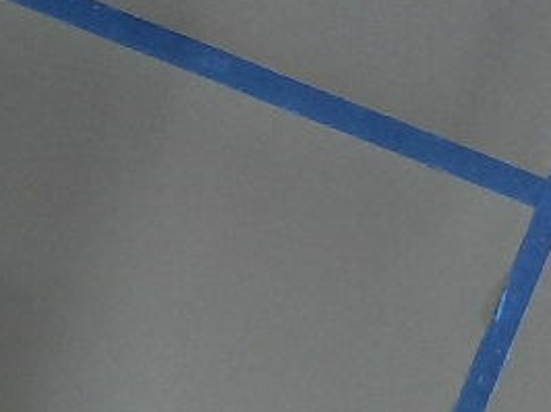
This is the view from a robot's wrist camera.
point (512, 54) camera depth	12.6in
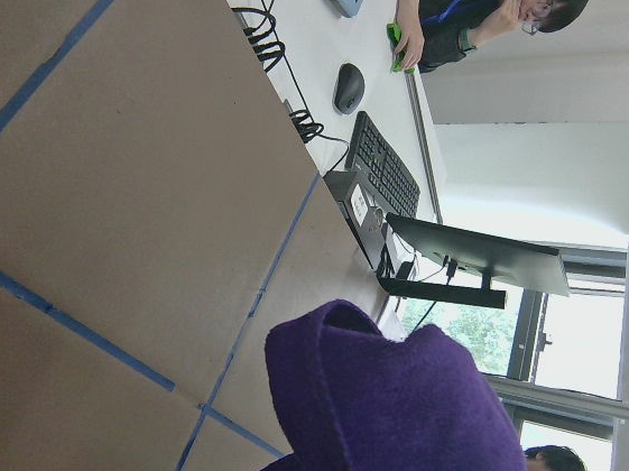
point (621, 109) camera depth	85.7in
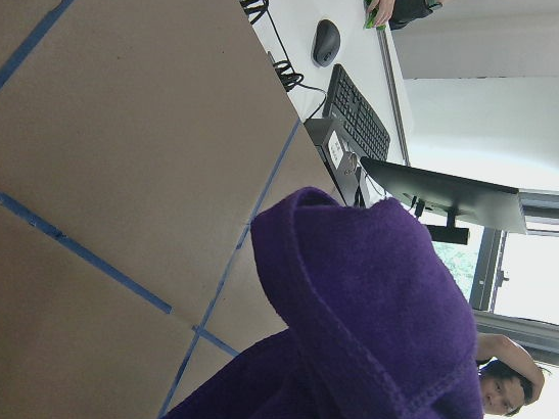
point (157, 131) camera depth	22.2in
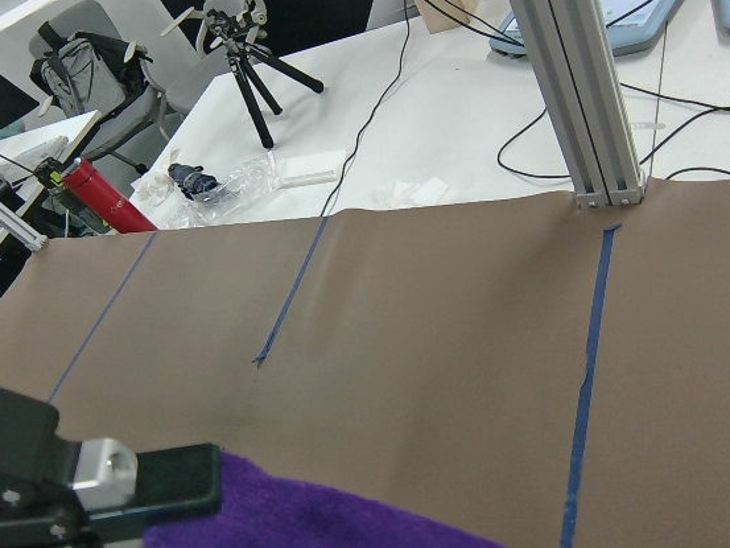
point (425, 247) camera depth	30.0in
